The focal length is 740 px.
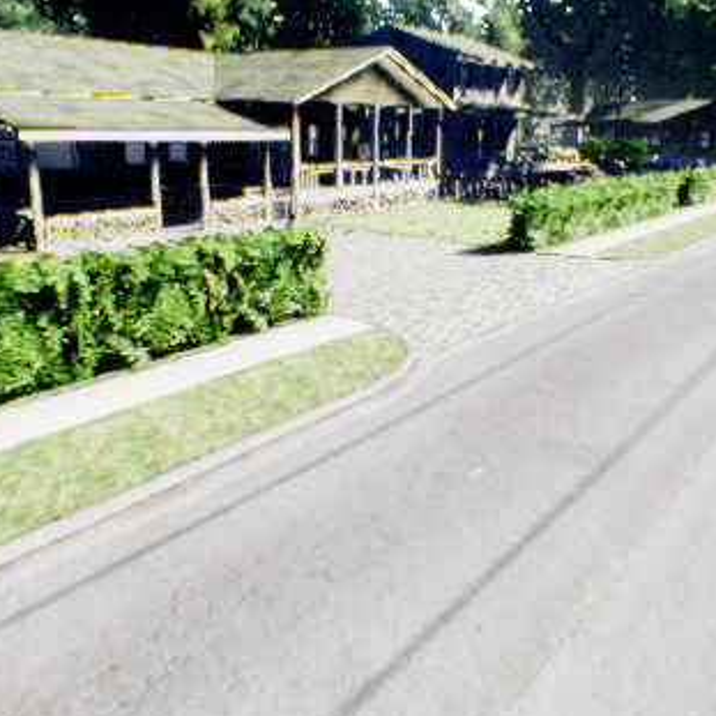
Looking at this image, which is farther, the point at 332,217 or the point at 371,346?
the point at 332,217

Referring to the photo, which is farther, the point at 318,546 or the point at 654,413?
the point at 654,413

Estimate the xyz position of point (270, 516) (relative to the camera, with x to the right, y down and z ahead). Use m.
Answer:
(-0.88, 1.59, 7.61)

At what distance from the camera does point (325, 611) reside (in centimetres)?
617

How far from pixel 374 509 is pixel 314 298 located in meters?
7.64

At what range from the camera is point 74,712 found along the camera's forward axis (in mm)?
5175

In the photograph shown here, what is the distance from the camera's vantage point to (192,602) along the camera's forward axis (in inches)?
248

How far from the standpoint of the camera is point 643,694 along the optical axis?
5.29 m

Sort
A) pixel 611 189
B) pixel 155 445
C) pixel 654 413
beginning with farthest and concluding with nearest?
1. pixel 611 189
2. pixel 654 413
3. pixel 155 445

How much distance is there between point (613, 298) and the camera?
16926mm

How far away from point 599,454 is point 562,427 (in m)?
0.87

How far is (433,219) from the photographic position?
98.0ft

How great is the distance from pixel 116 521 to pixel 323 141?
102 ft

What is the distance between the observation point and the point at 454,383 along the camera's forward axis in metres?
11.3

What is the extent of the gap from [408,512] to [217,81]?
2774cm

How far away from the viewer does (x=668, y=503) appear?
7874 millimetres

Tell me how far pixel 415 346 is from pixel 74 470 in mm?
6512

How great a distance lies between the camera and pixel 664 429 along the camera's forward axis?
31.9 feet

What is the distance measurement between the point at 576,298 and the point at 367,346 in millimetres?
6448

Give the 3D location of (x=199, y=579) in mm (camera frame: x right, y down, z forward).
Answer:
(-1378, 1913, 6606)

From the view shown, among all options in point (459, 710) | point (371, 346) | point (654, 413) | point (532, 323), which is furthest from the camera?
point (532, 323)

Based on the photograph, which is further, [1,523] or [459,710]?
[1,523]

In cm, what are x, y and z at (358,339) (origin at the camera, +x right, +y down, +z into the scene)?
(2, -36, 1319)
